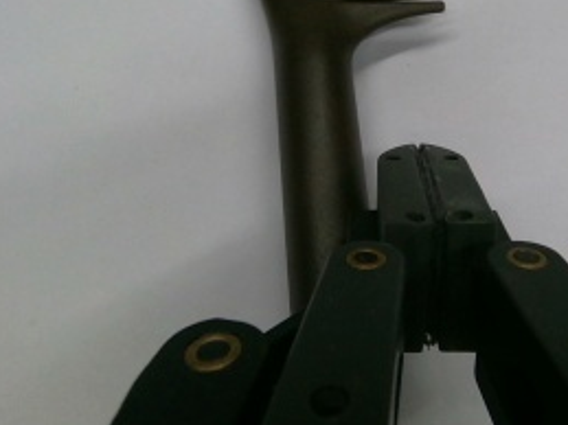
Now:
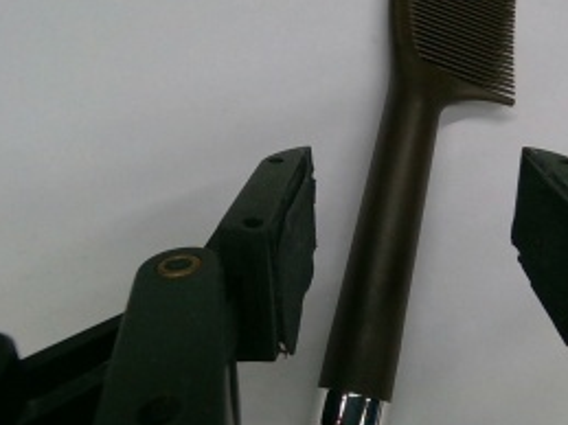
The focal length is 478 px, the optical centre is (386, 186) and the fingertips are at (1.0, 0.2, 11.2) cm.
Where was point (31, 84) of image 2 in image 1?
out of view
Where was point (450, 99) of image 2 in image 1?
[358, 35]
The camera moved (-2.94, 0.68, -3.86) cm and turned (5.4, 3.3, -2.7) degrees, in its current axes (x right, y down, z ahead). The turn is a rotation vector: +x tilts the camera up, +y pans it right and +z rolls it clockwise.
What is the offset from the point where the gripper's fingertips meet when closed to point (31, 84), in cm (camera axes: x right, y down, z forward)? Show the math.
Same point in image 1: out of view, so can't triangulate
Depth by eye ≈ 14.8 cm
Right of the camera = (x − centre x) × depth / focal length = (31 − 386) × 14.8 / 478 = -11.0 cm
Down from the camera = (y − centre y) × depth / focal length = (84 − 186) × 14.8 / 478 = -3.2 cm
Offset = (right, down, depth) − fingertips = (-11.0, -3.2, 14.8) − (1.0, 0.2, 11.2) = (-12.0, -3.4, 3.6) cm
Would the fingertips close on that exact spot? no
